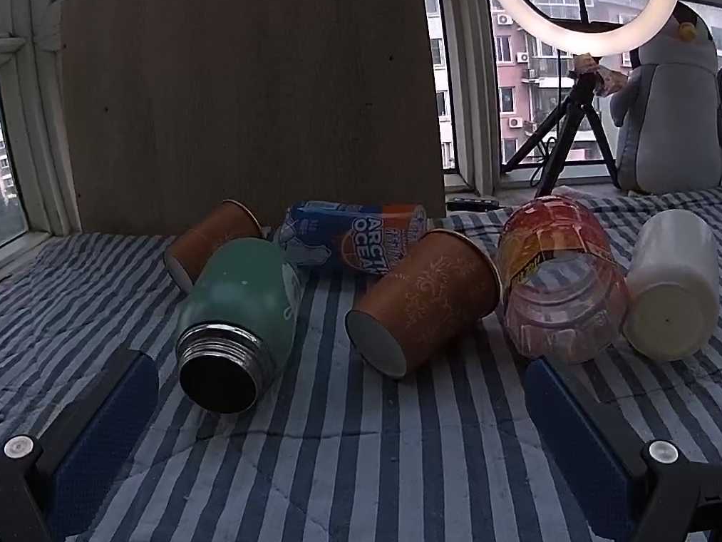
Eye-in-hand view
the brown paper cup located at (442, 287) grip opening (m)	0.057
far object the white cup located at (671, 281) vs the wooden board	wooden board
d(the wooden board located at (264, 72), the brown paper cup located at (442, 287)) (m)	0.395
